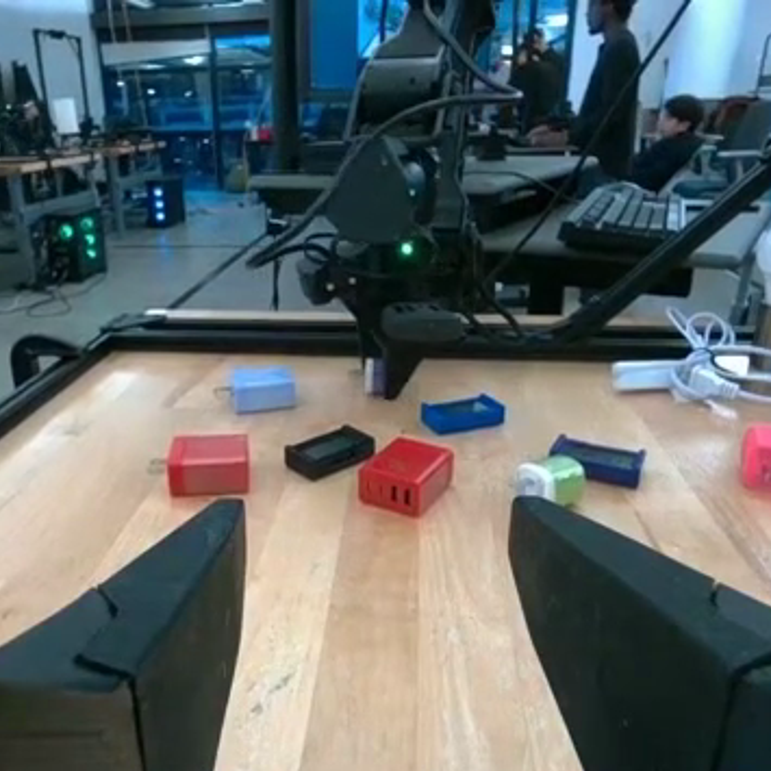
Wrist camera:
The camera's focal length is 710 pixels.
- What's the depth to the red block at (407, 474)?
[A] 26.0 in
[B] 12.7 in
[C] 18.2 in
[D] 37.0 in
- [C] 18.2 in
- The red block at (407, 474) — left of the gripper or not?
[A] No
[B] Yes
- [A] No
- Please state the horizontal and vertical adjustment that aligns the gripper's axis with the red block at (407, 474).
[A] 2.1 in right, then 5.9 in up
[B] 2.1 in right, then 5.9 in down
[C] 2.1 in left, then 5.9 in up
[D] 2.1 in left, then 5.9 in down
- [B] 2.1 in right, then 5.9 in down
